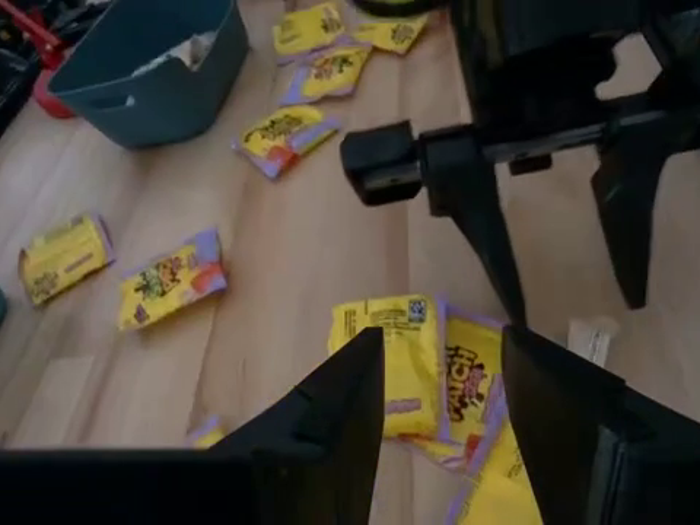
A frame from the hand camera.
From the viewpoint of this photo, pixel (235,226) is 38.4 cm away.
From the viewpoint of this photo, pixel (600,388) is 6.9 cm away.
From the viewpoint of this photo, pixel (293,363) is 29.1 cm away.
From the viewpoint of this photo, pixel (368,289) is 30.4 cm away.
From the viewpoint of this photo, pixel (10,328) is 40.4 cm away.
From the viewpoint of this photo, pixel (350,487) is 6.9 cm away.
